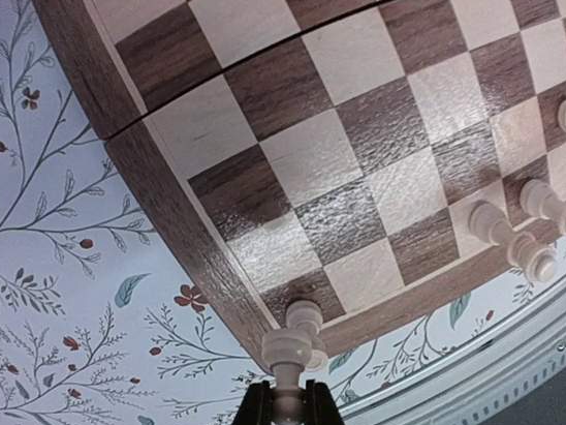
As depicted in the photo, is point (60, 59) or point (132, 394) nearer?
point (60, 59)

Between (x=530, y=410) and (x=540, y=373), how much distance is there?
66 mm

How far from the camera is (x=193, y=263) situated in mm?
143

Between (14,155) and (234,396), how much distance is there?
197 mm

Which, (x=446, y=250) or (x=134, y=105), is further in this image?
(x=446, y=250)

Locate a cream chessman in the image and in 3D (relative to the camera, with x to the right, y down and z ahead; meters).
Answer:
[296, 341], at (0.004, 0.037, 0.097)

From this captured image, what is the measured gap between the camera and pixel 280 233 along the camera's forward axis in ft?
0.462

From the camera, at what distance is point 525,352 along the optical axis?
0.222 meters

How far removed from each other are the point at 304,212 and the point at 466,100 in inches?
3.19

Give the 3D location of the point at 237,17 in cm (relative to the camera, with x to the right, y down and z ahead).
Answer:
(-1.6, -6.8, 10.9)

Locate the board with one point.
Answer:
[372, 161]

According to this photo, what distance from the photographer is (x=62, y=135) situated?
0.469 ft

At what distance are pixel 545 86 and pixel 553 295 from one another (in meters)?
0.165

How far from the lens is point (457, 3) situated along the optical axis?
0.109 m

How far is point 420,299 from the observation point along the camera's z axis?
0.160 m

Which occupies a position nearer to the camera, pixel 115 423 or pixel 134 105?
pixel 134 105

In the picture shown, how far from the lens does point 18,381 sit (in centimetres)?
20.3

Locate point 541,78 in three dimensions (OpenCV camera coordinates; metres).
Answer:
(0.116, -0.061, 0.121)

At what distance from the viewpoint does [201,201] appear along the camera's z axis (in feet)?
0.438
